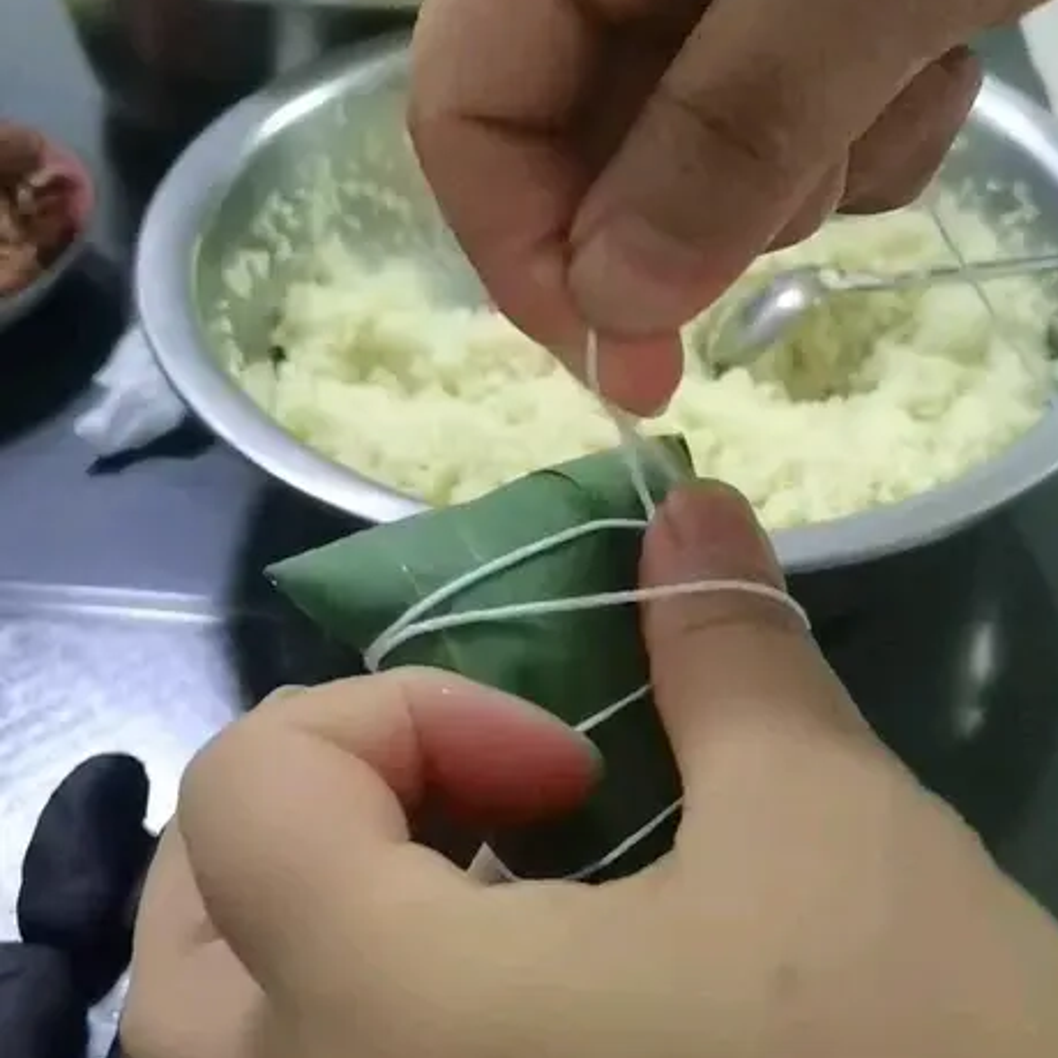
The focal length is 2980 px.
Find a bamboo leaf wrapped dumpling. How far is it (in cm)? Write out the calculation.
Location: (531, 644)
Edge pixels: (443, 510), (669, 842)
Apparent size = sqrt((669 - 443)**2 + (842 - 510)**2) = 402 px
True size ~ 5.8 cm
Distance = focal length * true size / apparent size = 2980 * 5.8 / 402 = 43.0 cm
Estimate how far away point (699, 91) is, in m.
0.403
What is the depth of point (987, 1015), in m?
0.352
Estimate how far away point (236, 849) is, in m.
0.370
